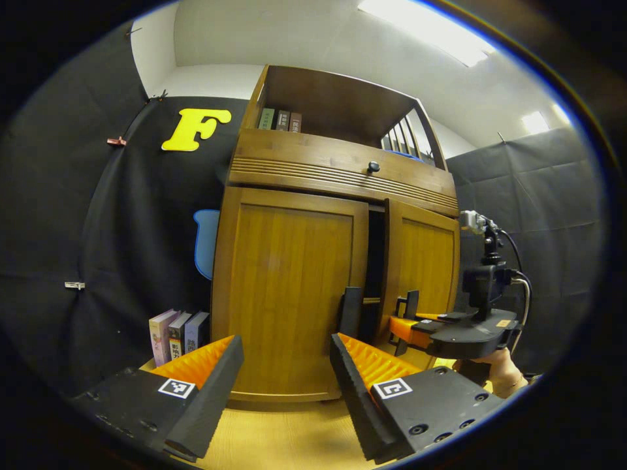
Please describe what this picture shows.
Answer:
A wide-angle view from a gripper shows a wooden cabinet with its doors slightly apart, standing before black curtains, while a second gripper is held near the right-hand door.
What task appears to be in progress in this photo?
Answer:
A door of the wooden cabinet appears to be being opened or closed with a hand-held gripper.
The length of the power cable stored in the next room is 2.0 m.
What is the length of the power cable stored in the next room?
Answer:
2.0 m
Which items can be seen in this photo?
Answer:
The photo shows a wooden cabinet, several books, a yellow letter F, a blue shape, black curtains, grippers with orange pads, and part of a person's hand.
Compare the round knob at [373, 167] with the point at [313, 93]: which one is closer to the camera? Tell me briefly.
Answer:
The round knob at [373, 167], by the look of it.
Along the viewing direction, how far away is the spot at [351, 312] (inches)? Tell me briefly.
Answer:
Roughly 13.4 inches from the viewpoint.
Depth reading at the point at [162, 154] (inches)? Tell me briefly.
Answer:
Depth: 26.5 inches.
